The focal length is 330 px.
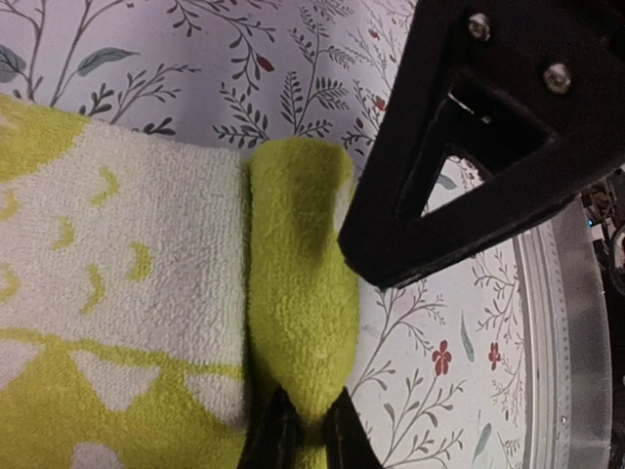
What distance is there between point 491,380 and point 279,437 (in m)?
0.176

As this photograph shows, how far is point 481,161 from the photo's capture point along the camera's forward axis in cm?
11.5

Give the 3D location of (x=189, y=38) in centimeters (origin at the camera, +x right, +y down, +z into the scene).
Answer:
(-5.6, -8.9, 13.0)

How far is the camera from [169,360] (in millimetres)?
79

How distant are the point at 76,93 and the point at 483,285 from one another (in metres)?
0.245

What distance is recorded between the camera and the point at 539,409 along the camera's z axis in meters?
0.211

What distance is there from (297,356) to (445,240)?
44 mm

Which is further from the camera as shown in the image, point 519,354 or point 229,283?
point 519,354

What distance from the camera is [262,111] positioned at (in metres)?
0.140

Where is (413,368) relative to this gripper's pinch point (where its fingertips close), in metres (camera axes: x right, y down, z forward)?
(0.049, 0.014, 0.050)

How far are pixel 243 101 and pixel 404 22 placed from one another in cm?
23.8

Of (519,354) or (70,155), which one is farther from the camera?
(519,354)

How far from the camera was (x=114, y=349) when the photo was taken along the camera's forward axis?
0.075m

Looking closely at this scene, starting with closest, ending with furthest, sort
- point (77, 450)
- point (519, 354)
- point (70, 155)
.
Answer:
point (77, 450) < point (70, 155) < point (519, 354)

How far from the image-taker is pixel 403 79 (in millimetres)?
68

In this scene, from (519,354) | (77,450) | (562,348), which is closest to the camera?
(77,450)

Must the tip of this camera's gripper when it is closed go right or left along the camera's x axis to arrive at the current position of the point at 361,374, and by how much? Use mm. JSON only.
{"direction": "right", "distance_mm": 21}

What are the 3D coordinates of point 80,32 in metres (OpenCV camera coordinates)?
(-0.097, -0.083, 0.100)

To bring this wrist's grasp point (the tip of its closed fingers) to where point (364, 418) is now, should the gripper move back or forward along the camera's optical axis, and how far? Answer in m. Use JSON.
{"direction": "forward", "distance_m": 0.028}

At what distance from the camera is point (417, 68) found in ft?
0.217

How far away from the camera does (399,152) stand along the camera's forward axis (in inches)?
2.76

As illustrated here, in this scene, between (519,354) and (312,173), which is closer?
(312,173)

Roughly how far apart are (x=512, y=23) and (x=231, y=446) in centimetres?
12.7

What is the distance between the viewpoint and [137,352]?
0.077 meters

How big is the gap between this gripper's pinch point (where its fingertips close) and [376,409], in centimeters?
4.9

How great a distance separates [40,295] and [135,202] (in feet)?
0.127

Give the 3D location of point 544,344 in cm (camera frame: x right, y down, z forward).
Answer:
(21.5, 10.5, 24.1)
